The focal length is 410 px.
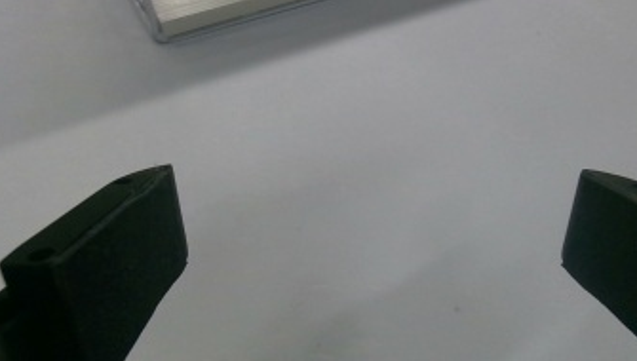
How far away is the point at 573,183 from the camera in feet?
0.606

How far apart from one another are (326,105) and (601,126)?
0.146 metres

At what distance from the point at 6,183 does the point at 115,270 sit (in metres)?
0.154

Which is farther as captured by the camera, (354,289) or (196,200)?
(196,200)

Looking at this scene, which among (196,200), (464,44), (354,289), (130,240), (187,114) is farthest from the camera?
(464,44)

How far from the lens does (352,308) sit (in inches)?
5.85

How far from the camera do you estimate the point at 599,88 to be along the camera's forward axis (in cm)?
22.7

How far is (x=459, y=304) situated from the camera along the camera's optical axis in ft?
0.488

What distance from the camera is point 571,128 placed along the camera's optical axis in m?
0.207

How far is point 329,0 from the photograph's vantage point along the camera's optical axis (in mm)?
286

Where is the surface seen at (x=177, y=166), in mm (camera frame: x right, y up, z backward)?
(-64, 6, -194)

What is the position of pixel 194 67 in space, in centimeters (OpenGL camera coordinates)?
(-6.9, 6.4, -24.0)

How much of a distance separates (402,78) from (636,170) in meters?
0.126

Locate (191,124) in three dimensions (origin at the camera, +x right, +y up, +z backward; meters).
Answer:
(-0.063, 0.028, -0.211)

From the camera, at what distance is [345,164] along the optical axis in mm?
193

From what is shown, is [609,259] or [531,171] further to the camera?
[531,171]

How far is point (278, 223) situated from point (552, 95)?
169 millimetres

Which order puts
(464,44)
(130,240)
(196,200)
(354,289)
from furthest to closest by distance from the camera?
(464,44) > (196,200) > (354,289) > (130,240)

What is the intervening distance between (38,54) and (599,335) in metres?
0.309

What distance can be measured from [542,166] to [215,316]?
161 millimetres

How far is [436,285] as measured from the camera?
154 mm

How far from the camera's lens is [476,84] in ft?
0.756

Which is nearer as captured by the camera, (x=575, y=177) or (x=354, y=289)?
(x=354, y=289)
